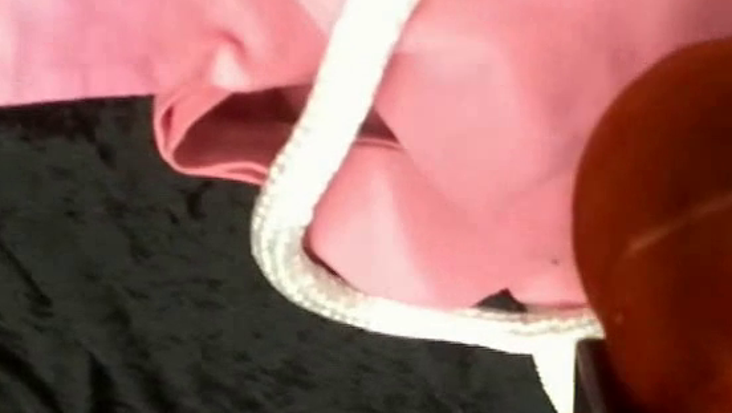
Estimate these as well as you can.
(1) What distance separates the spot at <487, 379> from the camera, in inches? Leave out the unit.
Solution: 14.8
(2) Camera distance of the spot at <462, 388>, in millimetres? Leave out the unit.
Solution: 385
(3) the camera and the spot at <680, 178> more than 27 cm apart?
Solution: No.
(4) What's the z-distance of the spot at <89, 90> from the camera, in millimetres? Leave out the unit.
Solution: 195
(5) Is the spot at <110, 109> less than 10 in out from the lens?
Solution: No.
